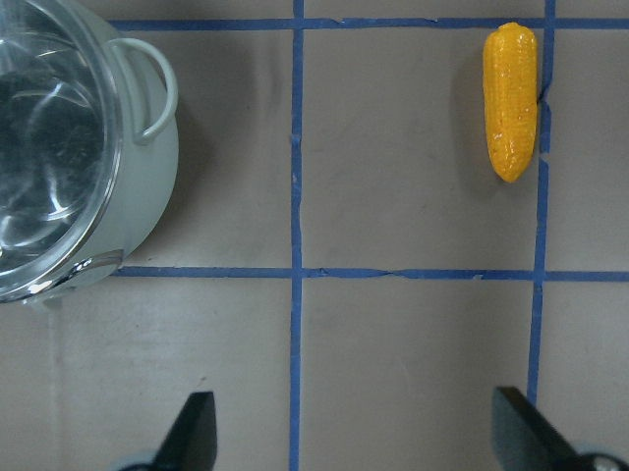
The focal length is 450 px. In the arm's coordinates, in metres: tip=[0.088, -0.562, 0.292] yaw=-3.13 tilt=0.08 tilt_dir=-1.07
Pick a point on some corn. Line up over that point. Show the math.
Corn: pixel (509, 53)
Spot straight below the gripper: (340, 287)
Offset right in the picture ≈ 0.146 m
Offset up in the picture ≈ 0.206 m
Picture right, in the arm's axes = (cos(yaw), sin(yaw)) = (cos(-3.13), sin(-3.13)) = (-1.000, -0.012)
Picture up, in the arm's axes = (-sin(yaw), cos(yaw)) = (0.012, -1.000)
Move = offset right × picture right + offset up × picture up = 0.146 × (-1.000, -0.012) + 0.206 × (0.012, -1.000) = (-0.144, -0.208) m
New position = tip + move = (0.088, -0.562) + (-0.144, -0.208) = (-0.056, -0.770) m
Length of the move = √((-0.144)² + (-0.208)²) = 0.253 m
Already lined up (within 0.02 m)? 0.253 ≥ 0.02, so no
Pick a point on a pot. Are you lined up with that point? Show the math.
Pot: pixel (90, 144)
Spot straight below the gripper: (340, 287)
Offset right in the picture ≈ -0.218 m
Offset up in the picture ≈ 0.136 m
Picture right, in the arm's axes = (cos(yaw), sin(yaw)) = (cos(-3.13), sin(-3.13)) = (-1.000, -0.012)
Picture up, in the arm's axes = (-sin(yaw), cos(yaw)) = (0.012, -1.000)
Move = offset right × picture right + offset up × picture up = -0.218 × (-1.000, -0.012) + 0.136 × (0.012, -1.000) = (0.220, -0.133) m
New position = tip + move = (0.088, -0.562) + (0.220, -0.133) = (0.308, -0.695) m
Length of the move = √(0.220² + (-0.133)²) = 0.257 m
Lined up (within 0.02 m)? 0.257 ≥ 0.02, so no
